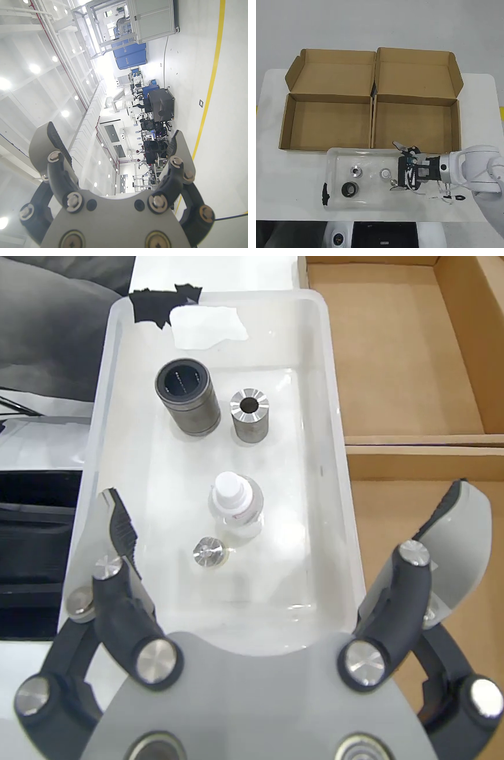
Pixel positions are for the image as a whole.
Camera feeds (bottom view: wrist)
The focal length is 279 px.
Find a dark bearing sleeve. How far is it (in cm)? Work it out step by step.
Location: (186, 398)
Endpoints: (170, 361), (211, 431)
Size in pixels = √((211 − 170)² + (431 − 361)²) = 81 px
Real size ≈ 7.9 cm
Distance from the camera = focal length × real size ÷ size in pixels = 279 × 7.9 ÷ 81 = 27.2 cm
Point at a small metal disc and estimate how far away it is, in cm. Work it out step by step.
Location: (207, 551)
Endpoints: (197, 543), (223, 563)
Size in pixels = √((223 − 197)² + (563 − 543)²) = 33 px
Real size ≈ 2.8 cm
Distance from the camera = focal length × real size ÷ size in pixels = 279 × 2.8 ÷ 33 = 23.7 cm
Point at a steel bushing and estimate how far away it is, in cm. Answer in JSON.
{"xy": [250, 416], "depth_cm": 26.5}
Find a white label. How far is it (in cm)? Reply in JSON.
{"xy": [207, 327], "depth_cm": 28.0}
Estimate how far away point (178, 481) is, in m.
0.298
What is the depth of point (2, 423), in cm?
56.7
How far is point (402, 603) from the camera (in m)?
0.072
